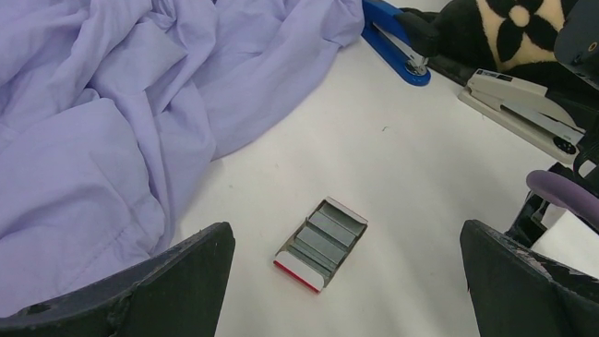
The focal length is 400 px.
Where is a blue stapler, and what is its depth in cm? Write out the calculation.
Location: (401, 36)
Endpoints: (379, 53), (416, 16)
Size in pixels = sqrt((416 - 379)**2 + (53 - 16)**2) = 52 px
Real size ~ 6.3 cm
Depth = focal length * real size / size in pixels = 400 * 6.3 / 52 = 48.5 cm
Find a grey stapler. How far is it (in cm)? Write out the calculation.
Location: (508, 98)
Endpoints: (473, 75), (579, 140)
Size in pixels = sqrt((579 - 473)**2 + (140 - 75)**2) = 124 px
Real size ~ 13.7 cm
Depth = focal length * real size / size in pixels = 400 * 13.7 / 124 = 44.2 cm
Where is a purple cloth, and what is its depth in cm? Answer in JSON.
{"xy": [137, 59], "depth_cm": 27.0}
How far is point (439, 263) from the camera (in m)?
0.317
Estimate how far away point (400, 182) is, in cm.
36.3
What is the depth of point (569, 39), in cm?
18.0
